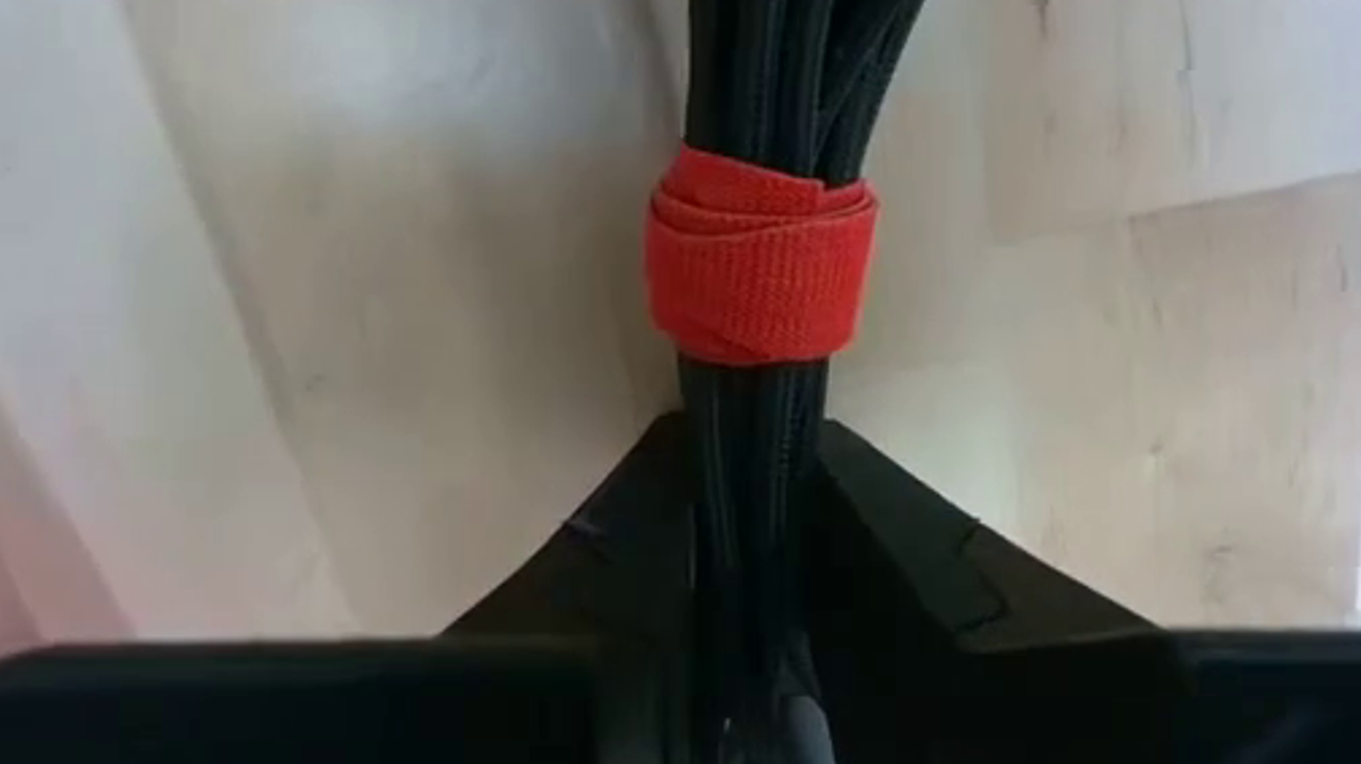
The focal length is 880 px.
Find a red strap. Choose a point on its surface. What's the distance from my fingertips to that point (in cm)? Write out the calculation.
Where the fingertips would meet: pixel (761, 463), depth ≈ 10.9 cm
Red strap: pixel (754, 236), depth ≈ 7.9 cm
Ahead = object depth − fingertip depth = 7.9 − 10.9 = -3.0 cm
Right of the fingertips ≈ -0.4 cm
Down from the fingertips ≈ -2.5 cm
Total distance = √(ahead² + right² + down²) = √((-3.0)² + (-0.4)² + (-2.5)²) = 3.9 cm
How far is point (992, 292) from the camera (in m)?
0.104
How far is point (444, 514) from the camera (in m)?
0.115
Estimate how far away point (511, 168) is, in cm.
9.9
